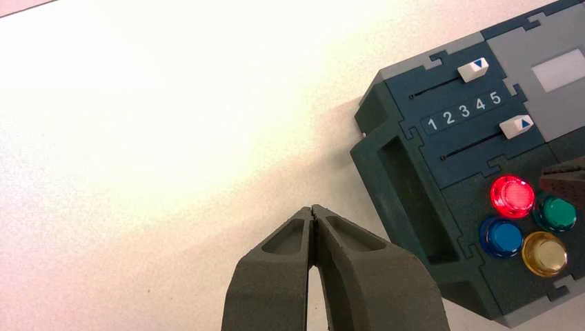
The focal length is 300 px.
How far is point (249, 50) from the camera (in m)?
0.34
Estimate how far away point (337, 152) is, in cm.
32.3
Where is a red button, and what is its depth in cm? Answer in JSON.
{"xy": [511, 196], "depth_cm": 22.3}
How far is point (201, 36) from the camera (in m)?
0.35
